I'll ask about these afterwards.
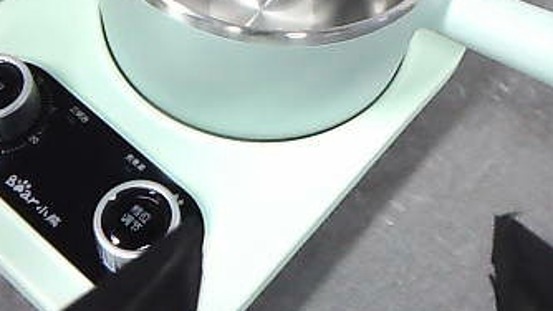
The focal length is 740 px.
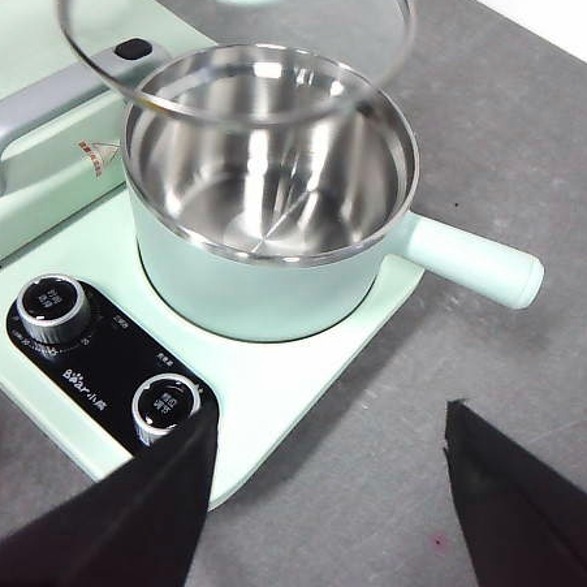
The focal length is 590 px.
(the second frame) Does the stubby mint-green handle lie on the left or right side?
right
